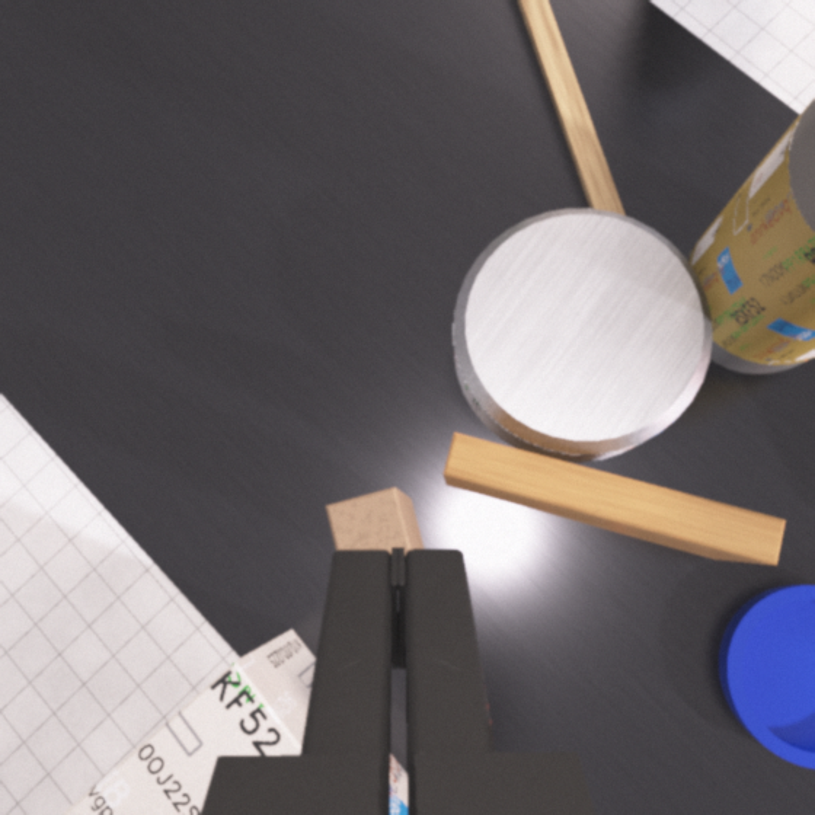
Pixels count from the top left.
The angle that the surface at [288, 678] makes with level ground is 90 deg.
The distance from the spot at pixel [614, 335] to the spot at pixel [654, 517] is 0.062m.
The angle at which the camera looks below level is 79 deg.
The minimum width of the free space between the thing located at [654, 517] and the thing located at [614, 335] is 0.005m.
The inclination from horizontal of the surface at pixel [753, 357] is 90 deg.
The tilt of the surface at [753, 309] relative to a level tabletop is 90 deg.
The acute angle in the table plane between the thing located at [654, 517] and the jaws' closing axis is 16 deg.
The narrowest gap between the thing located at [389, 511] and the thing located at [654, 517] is 0.014m.
